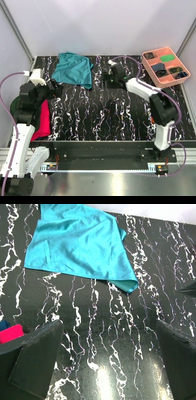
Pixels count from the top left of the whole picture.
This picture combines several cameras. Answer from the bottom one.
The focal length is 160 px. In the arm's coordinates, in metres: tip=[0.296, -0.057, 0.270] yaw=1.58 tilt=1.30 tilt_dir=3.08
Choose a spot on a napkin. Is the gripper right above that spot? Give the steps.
Napkin: pixel (79, 245)
Going straight down, the gripper lands at: (82, 354)
Gap right in the image ≈ -0.037 m
Gap up in the image ≈ 0.312 m
Image right, in the arm's axes = (cos(yaw), sin(yaw)) = (cos(1.58), sin(1.58)) = (-0.009, 1.000)
Image up, in the arm's axes = (-sin(yaw), cos(yaw)) = (-1.000, -0.009)
Move = gap right × image right + gap up × image up = -0.037 × (-0.009, 1.000) + 0.312 × (-1.000, -0.009) = (-0.312, -0.040) m
Goal = tip + move = (0.296, -0.057) + (-0.312, -0.040) = (-0.016, -0.097) m
Distance to move = √((-0.312)² + (-0.040)²) = 0.315 m
Lined up (within 0.02 m)? 0.315 ≥ 0.02, so no
